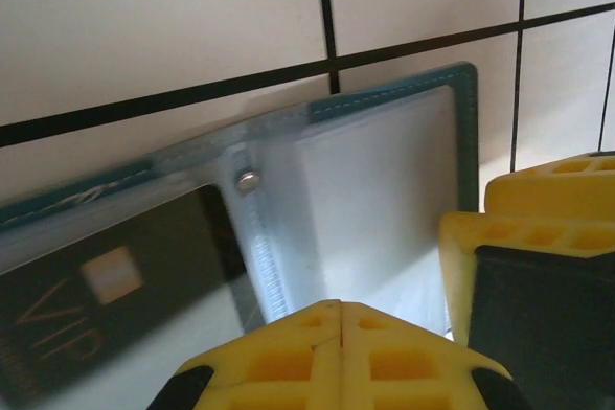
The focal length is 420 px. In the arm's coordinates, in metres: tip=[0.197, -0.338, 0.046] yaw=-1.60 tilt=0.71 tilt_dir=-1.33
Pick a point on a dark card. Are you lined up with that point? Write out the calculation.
Dark card: at (105, 300)
Where the gripper would land if lowered vertically: (279, 277)
Offset right in the picture ≈ -0.042 m
Offset up in the picture ≈ 0.009 m (as if seen from straight overhead; perspective puts the point's pixel below the landing spot)
Picture right, in the arm's axes = (cos(yaw), sin(yaw)) = (cos(-1.60), sin(-1.60)) = (-0.029, -1.000)
Picture up, in the arm's axes = (-sin(yaw), cos(yaw)) = (1.000, -0.029)
Move = offset right × picture right + offset up × picture up = -0.042 × (-0.029, -1.000) + 0.009 × (1.000, -0.029) = (0.010, 0.042) m
Target = tip + move = (0.197, -0.338) + (0.010, 0.042) = (0.207, -0.296) m
Length of the move = √(0.010² + 0.042²) = 0.043 m
Lined up (within 0.02 m)? 0.043 ≥ 0.02, so no
